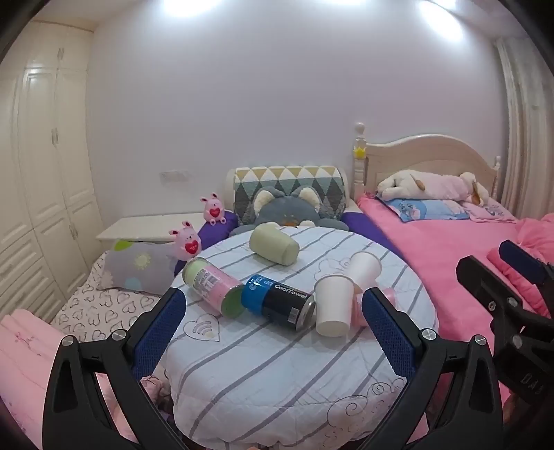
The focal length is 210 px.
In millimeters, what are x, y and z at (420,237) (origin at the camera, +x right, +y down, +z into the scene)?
(709, 45, 845)

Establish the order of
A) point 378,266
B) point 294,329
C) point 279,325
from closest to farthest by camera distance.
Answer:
point 294,329
point 279,325
point 378,266

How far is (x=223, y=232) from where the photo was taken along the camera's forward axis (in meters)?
1.021

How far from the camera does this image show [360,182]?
1343 millimetres

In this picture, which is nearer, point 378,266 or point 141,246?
point 378,266

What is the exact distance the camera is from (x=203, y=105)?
120.5 cm

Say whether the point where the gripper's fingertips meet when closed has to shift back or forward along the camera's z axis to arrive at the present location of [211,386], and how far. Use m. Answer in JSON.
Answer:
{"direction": "forward", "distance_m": 0.093}

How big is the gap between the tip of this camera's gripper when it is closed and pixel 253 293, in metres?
0.219

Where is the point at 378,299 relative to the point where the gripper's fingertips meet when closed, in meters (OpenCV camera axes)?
(0.052, 0.000, -0.039)

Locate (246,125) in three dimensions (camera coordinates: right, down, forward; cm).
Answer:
(-16.6, -66.2, 126.2)

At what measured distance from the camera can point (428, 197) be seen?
110.3cm

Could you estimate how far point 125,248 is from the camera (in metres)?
1.101

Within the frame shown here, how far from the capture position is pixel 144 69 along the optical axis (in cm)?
105.5

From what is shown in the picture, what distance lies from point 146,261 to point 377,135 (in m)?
1.646

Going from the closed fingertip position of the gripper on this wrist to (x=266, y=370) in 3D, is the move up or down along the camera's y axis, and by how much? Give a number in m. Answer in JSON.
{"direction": "down", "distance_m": 0.165}

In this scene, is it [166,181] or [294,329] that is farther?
[166,181]

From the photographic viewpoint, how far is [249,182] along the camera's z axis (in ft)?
4.113

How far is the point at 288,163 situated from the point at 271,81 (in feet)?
1.873

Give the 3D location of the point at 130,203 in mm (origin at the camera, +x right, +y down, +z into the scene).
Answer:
(-1222, -213, 1534)

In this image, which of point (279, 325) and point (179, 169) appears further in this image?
point (179, 169)

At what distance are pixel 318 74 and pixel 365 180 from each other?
0.787 metres

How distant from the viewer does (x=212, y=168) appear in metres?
1.395

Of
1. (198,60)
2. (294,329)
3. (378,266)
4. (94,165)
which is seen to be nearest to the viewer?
(294,329)

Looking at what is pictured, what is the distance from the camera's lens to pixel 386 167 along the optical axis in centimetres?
129.0

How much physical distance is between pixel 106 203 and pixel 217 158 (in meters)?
1.204

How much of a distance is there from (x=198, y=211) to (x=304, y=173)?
2.717ft

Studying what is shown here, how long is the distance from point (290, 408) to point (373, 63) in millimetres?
1704
